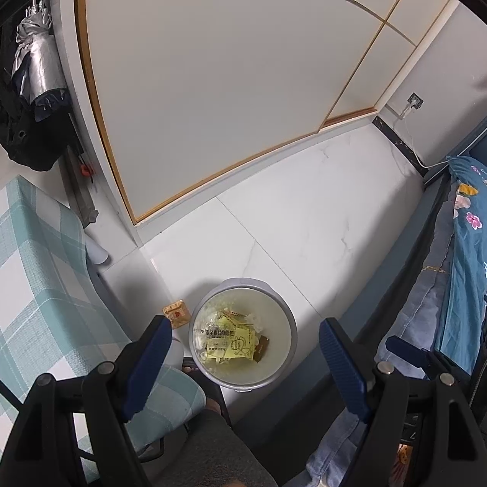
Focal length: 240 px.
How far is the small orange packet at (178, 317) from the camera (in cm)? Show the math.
Actual span ≈ 6.8 cm
Endpoints: (172, 303), (183, 326)
Span in pixels = √((183 − 172)² + (326 − 303)²) = 25 px
Depth = focal length × actual span / span in pixels = 240 × 6.8 / 25 = 65.3 cm
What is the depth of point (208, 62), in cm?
27.7
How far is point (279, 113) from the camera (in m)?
0.550
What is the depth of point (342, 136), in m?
1.045
